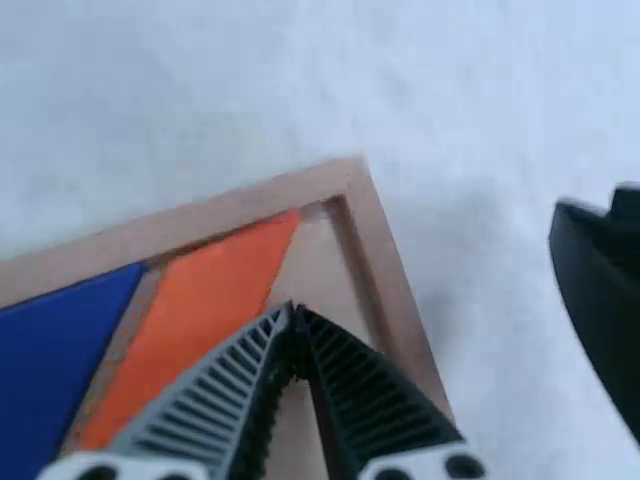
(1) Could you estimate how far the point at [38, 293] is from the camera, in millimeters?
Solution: 107 millimeters
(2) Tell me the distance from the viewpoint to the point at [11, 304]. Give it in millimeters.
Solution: 106 millimeters
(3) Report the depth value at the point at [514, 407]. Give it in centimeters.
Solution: 13.8 centimeters
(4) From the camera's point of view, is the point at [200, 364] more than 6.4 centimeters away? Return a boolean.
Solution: True
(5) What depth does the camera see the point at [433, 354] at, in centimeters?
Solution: 13.4 centimeters
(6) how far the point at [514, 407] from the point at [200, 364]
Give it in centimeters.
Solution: 9.7 centimeters
